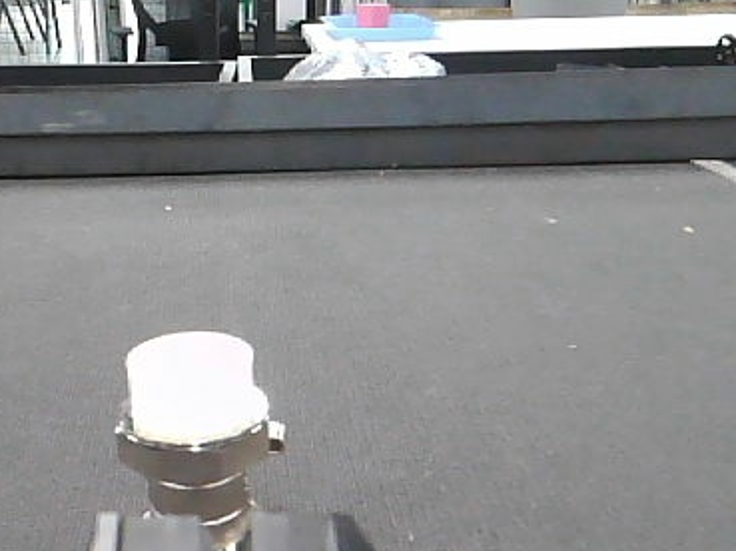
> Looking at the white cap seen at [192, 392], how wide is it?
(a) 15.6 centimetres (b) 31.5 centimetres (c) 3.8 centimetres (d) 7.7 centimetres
c
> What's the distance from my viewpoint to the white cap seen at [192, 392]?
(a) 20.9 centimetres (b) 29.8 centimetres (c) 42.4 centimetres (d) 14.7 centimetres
b
